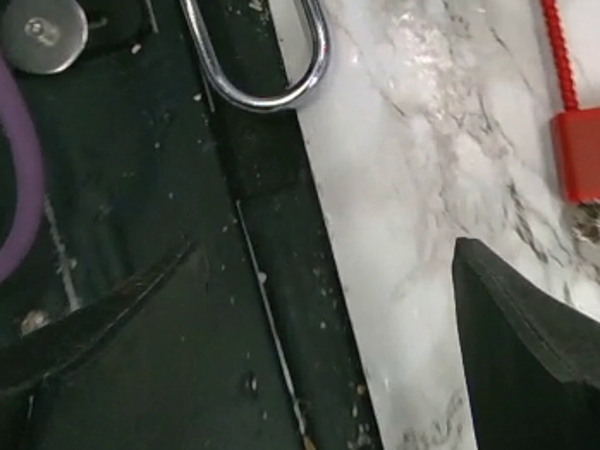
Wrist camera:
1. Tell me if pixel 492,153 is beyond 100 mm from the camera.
yes
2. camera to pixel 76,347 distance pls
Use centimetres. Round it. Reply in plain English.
Pixel 76,347 appears at a camera distance of 9 cm.
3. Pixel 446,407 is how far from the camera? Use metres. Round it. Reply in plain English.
The distance from the camera to pixel 446,407 is 0.24 m.
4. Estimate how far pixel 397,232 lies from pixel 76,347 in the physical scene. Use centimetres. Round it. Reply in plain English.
The Euclidean distance from pixel 76,347 to pixel 397,232 measures 16 cm.
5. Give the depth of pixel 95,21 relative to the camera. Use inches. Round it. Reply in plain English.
The z-distance from the camera to pixel 95,21 is 9 in.
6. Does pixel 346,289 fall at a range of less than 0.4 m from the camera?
yes
